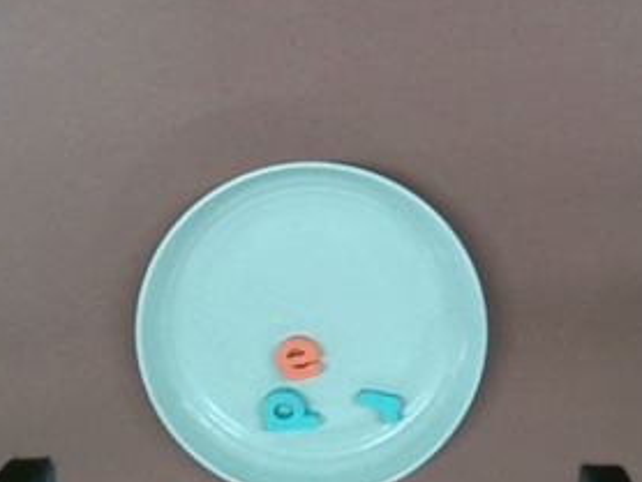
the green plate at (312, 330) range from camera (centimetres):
54
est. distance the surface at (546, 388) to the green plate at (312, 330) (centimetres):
14
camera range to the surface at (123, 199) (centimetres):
53
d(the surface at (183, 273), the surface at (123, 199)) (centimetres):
6
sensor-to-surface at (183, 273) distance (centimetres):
53
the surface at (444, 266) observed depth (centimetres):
52
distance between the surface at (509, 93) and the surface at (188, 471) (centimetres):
30
